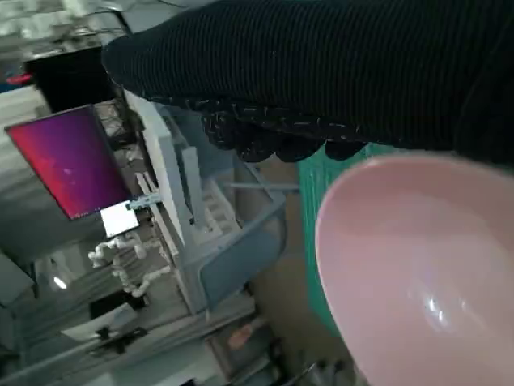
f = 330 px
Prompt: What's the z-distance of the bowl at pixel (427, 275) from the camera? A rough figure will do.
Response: 178 mm or so.

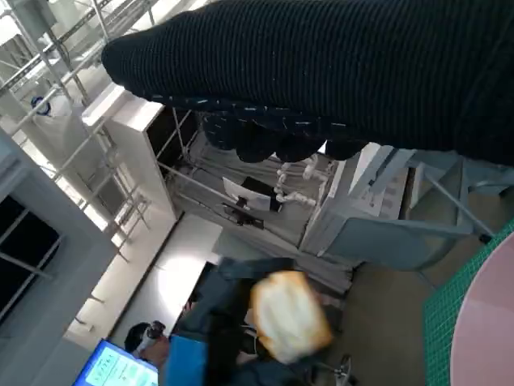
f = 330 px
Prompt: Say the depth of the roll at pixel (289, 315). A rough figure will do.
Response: It's roughly 188 mm from the lens.

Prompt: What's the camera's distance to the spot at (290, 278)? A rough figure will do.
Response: 197 mm or so.

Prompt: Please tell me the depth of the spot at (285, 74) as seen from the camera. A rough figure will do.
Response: Roughly 73 mm from the viewpoint.

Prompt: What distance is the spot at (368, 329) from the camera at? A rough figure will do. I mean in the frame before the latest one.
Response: Estimated at 205 mm.

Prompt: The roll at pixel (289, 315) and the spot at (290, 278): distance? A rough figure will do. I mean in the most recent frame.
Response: Best guess: 21 mm.

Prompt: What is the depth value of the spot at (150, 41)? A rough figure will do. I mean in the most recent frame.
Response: The camera is 81 mm from the spot at (150, 41).

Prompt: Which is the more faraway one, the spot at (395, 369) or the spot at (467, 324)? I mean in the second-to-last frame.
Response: The more distant is the spot at (395, 369).

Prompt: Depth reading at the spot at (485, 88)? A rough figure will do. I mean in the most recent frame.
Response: It's roughly 58 mm from the lens.

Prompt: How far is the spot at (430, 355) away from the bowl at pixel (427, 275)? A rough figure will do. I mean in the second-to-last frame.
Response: Best guess: 47 mm.

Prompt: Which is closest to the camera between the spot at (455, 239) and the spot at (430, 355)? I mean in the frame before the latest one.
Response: The spot at (455, 239) is nearer.

